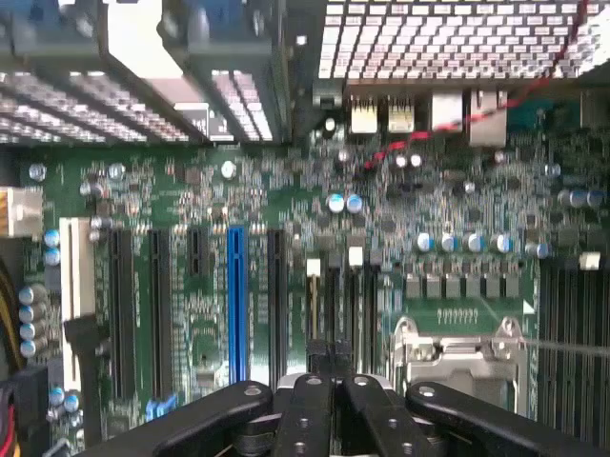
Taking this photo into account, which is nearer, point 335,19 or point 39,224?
point 335,19

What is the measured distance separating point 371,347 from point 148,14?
0.175 metres

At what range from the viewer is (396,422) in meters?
0.083

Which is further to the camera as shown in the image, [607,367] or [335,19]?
[607,367]

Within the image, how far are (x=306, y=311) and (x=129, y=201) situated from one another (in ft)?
0.363

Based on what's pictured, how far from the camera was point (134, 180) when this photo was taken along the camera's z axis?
7.77 inches

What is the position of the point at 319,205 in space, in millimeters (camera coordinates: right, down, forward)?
(8, -15, 198)

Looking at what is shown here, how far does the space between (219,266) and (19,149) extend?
122 mm

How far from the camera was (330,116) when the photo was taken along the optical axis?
187 millimetres

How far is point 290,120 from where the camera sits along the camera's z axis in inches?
6.39

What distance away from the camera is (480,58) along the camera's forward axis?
13.8 cm

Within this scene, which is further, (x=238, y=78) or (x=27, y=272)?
(x=27, y=272)

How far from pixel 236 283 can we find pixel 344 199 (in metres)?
0.071

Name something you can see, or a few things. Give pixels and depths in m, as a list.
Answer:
- metal processor socket (458, 358): 0.197 m

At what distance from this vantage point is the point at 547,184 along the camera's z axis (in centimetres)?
19.9

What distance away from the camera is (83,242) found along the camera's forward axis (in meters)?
0.188

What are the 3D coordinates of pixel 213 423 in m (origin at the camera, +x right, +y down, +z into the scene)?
(-0.021, 0.043, 0.085)

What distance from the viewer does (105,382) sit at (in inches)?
7.93
